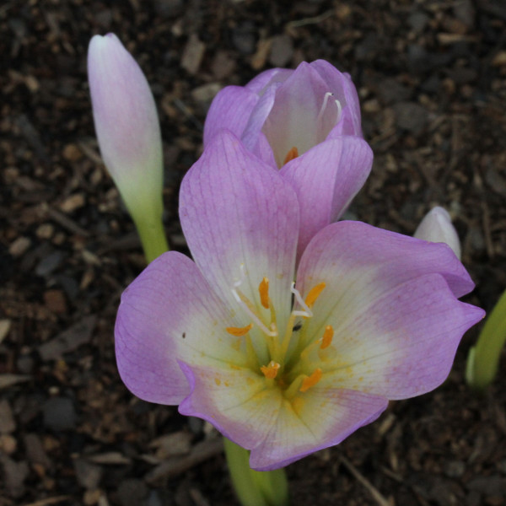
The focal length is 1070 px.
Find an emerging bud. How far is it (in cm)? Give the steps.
Pixel: (128, 133)
Edge pixels: (104, 37), (157, 255)
Size in pixels = √((157 − 104)² + (255 − 37)²) = 224 px
True size ≈ 5.8 cm
Depth = focal length × true size / size in pixels = 1070 × 5.8 / 224 = 27.7 cm
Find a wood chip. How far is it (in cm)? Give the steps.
Pixel: (185, 461)
Edge pixels: (146, 481), (223, 443)
Size in pixels = √((223 − 146)² + (481 − 443)²) = 86 px
True size ≈ 2.6 cm
Depth = focal length × true size / size in pixels = 1070 × 2.6 / 86 = 32.3 cm
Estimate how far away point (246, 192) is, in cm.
24.4
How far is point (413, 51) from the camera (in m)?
0.407
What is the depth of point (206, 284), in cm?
25.6
